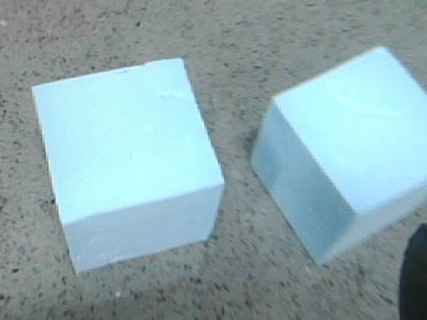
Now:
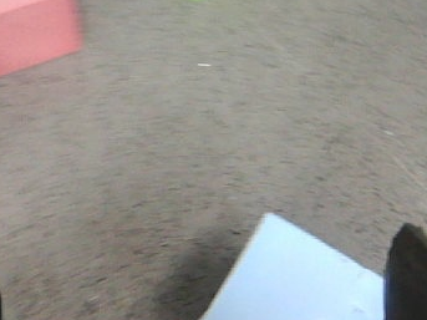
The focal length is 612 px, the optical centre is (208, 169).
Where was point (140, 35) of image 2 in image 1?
out of view
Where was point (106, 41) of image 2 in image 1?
out of view
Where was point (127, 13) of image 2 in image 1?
out of view
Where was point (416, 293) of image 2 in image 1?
on the gripper
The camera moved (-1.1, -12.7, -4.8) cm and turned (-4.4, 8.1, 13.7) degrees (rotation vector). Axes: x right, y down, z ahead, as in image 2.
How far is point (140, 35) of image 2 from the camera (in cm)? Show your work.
In image 1: out of view, so can't triangulate
Depth by eye ~ 42.3 cm
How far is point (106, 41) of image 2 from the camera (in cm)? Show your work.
In image 1: out of view, so can't triangulate
Depth by eye ~ 41.7 cm
